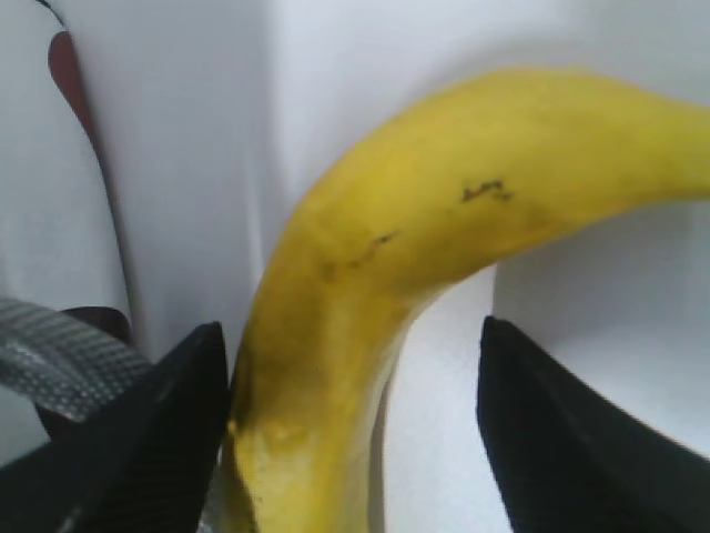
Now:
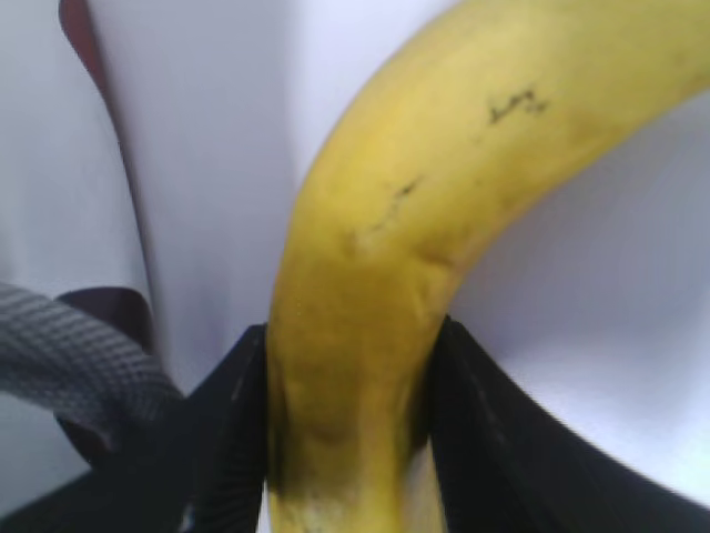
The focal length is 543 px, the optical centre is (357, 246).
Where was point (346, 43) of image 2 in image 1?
[302, 84]
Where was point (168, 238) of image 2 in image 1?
[147, 261]
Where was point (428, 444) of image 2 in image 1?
moved
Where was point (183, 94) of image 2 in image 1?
[159, 129]
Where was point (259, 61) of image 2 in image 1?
[226, 99]
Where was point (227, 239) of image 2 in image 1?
[202, 261]
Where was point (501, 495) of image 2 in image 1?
on the gripper
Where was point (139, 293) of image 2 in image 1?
[119, 314]
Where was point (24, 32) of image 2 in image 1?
[12, 76]
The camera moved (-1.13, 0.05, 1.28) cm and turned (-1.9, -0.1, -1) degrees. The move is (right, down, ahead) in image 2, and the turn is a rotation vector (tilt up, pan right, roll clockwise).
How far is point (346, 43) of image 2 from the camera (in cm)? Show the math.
Match in image 1: (302, 84)
Lens distortion: small
Corrected for the turn = (302, 84) rotated by (1.9, 0.1, 1) degrees = (305, 63)
Shift in x = 305 - 346 = -41 px
Pixels from centre = 305 - 357 = -52 px
Depth = (focal length * move right - pixels from centre * move ahead) / shift = (543 * (-1.13) - (-52) * 1.28) / (-41) = (-613.59 - (-66.56)) / (-41) = -547.03 / (-41) = 13.3 cm
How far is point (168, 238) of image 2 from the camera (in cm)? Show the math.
Match in image 1: (147, 261)
Lens distortion: small
Corrected for the turn = (147, 261) rotated by (1.9, 0.1, 1) degrees = (148, 239)
Shift in x = 148 - 168 = -20 px
Pixels from centre = 148 - 357 = -209 px
Depth = (focal length * move right - pixels from centre * move ahead) / shift = (543 * (-1.13) - (-209) * 1.28) / (-20) = (-613.59 - (-267.52)) / (-20) = -346.07 / (-20) = 17.3 cm
